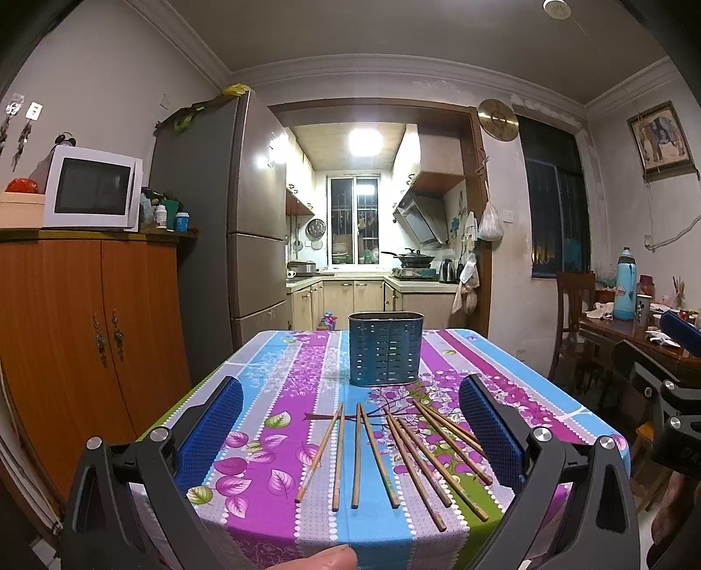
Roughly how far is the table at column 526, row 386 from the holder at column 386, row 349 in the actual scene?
32.3 centimeters

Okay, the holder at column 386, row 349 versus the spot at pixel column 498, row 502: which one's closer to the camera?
The spot at pixel column 498, row 502

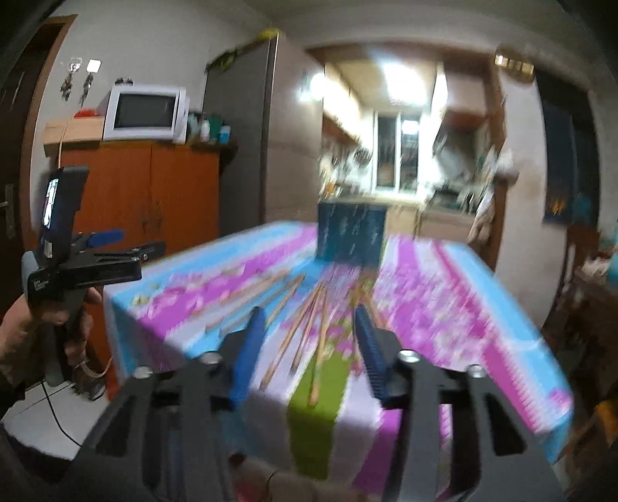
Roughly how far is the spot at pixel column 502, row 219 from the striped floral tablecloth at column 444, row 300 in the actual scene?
136.0 centimeters

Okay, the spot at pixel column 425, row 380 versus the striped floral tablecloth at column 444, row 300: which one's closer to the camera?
The spot at pixel column 425, row 380

